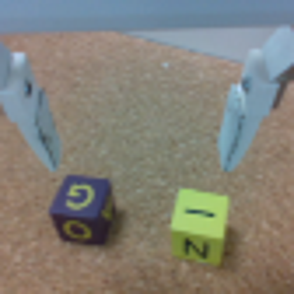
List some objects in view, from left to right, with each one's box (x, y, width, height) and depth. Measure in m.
1. purple letter cube: [49, 175, 67, 70], 0.253 m
2. yellow letter cube: [172, 189, 56, 77], 0.243 m

